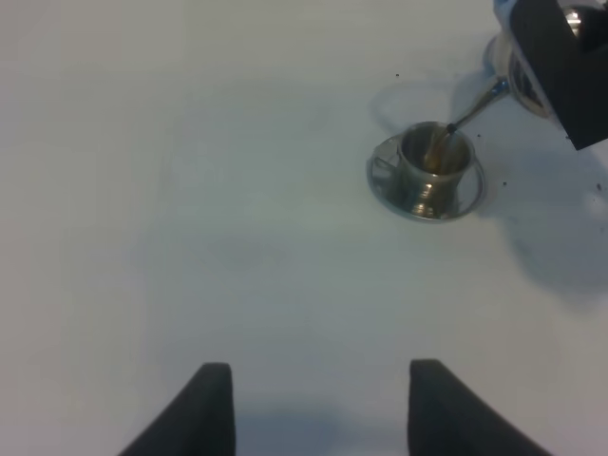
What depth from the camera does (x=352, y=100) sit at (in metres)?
0.470

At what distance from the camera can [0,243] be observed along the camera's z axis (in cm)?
35.3

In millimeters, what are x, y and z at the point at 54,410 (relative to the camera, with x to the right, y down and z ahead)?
(-128, 90, 293)

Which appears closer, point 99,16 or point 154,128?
point 154,128

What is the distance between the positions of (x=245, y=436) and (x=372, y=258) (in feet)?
0.450

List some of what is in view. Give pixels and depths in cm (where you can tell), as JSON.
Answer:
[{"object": "tilted teapot", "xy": [529, 80]}, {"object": "teacup", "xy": [434, 160], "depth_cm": 38.2}]

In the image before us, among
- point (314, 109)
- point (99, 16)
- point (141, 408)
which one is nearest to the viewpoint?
point (141, 408)

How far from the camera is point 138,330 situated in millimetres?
325

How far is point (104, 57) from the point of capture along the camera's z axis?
1.560 feet

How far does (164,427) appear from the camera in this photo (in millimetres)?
92

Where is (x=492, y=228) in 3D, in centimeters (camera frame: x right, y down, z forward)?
(12.5, -0.2, 39.6)

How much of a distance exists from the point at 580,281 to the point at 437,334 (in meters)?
0.109

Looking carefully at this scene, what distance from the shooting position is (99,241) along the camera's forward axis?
1.181 ft

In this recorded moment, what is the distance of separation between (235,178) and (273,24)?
19.5cm

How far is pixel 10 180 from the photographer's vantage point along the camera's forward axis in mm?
385

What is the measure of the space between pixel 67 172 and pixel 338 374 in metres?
0.228

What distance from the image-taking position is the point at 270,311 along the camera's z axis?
0.340 metres

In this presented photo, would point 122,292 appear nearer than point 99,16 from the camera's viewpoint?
Yes
